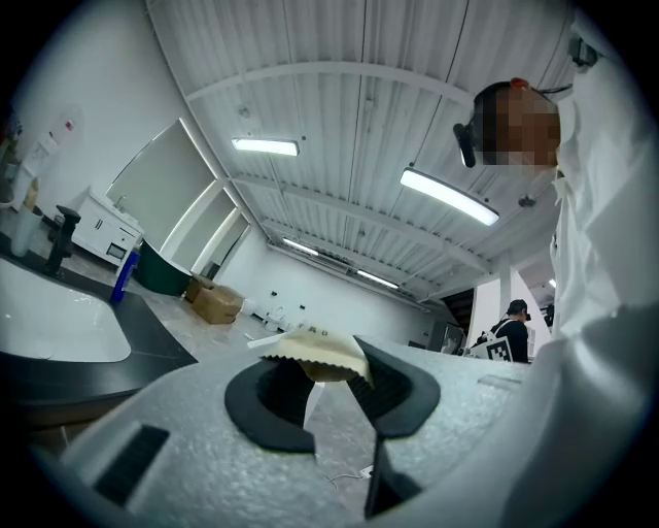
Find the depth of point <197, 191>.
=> 2.53 m.
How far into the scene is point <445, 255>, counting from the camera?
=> 2.56 m.
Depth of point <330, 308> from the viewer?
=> 4.70 m.
